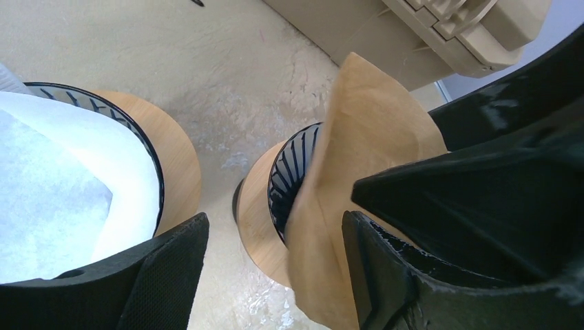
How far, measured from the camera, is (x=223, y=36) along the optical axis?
1.196ft

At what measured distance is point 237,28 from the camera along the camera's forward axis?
372mm

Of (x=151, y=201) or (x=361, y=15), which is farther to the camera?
(x=361, y=15)

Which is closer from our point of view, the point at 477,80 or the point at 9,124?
the point at 9,124

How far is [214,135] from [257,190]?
156mm

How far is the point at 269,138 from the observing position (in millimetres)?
371

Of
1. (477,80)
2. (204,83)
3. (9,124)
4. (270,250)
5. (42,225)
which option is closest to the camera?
(9,124)

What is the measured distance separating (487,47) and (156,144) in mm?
285

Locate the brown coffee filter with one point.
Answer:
(372,137)

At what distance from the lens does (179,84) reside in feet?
1.110

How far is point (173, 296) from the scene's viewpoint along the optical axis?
97 millimetres

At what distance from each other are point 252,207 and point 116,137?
0.116 m

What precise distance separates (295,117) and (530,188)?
1.001ft

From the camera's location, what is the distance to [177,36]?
34.4 centimetres

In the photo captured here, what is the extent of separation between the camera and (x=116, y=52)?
31.9 centimetres

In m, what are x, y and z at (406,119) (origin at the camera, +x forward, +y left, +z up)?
(0.136, -0.051, 0.022)

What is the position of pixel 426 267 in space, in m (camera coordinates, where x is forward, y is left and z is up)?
(0.079, -0.035, -0.027)

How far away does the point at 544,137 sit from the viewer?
0.097 metres
